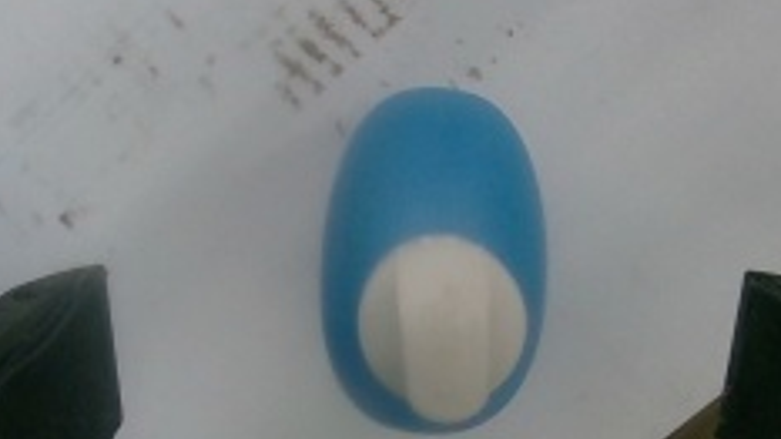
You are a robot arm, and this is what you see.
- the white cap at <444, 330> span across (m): 0.03
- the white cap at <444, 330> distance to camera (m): 0.13
